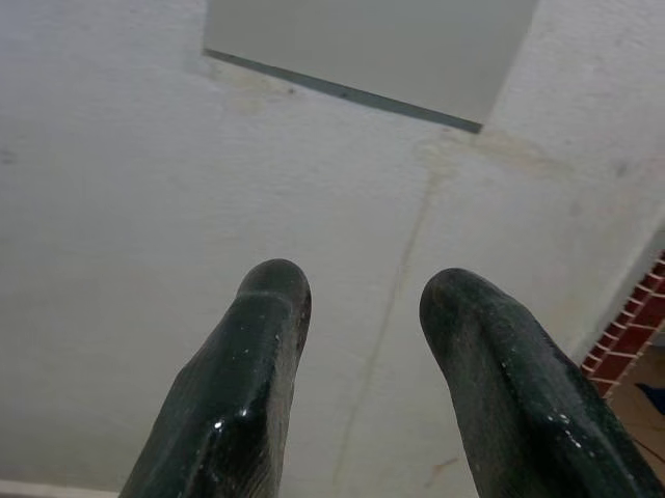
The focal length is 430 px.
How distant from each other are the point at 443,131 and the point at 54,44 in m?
0.38

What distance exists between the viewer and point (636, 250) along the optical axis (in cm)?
51.8

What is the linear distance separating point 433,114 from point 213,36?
0.731 feet

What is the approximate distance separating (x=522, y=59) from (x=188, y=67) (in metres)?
0.32

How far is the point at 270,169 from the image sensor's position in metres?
0.45

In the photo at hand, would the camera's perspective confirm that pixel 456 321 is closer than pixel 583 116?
Yes

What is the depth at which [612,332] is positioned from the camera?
1.843 feet

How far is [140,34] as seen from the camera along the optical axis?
15.20 inches

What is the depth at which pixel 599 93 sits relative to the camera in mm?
424

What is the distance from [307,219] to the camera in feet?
1.58

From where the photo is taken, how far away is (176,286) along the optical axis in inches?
20.47

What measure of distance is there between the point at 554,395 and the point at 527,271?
51.0 cm

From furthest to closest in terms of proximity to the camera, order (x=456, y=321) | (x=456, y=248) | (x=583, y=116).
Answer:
(x=456, y=248) > (x=583, y=116) > (x=456, y=321)

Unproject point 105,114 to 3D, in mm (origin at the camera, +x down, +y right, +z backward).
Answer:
(-133, -230, -420)

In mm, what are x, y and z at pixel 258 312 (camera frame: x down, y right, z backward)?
(11, -13, -71)

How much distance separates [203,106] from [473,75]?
0.872ft

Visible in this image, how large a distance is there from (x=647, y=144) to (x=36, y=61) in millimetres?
621

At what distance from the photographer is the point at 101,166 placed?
44.5 cm

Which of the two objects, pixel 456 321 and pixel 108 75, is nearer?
pixel 456 321

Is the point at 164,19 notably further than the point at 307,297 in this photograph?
Yes

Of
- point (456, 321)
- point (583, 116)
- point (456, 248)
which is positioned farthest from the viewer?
point (456, 248)

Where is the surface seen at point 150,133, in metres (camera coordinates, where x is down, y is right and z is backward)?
(-0.116, -0.190, -0.429)

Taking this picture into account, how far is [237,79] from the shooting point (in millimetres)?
406
